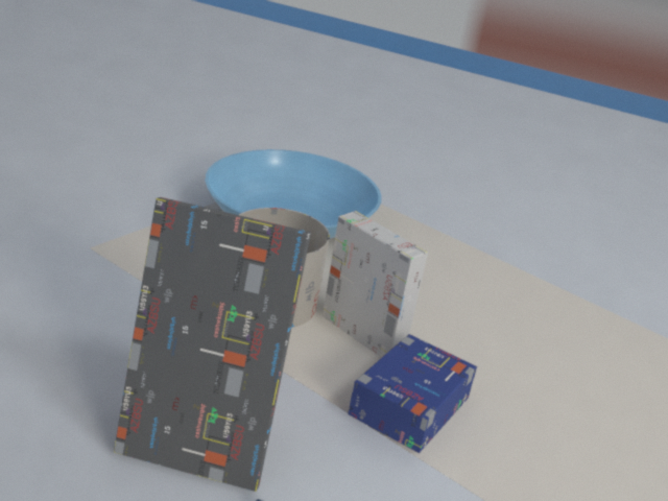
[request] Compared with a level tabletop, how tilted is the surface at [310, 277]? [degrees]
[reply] 88
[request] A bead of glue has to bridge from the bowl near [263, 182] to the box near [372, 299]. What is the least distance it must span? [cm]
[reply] 7
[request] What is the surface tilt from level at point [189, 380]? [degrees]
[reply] 72
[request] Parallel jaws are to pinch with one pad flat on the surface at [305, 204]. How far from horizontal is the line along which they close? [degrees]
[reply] 89
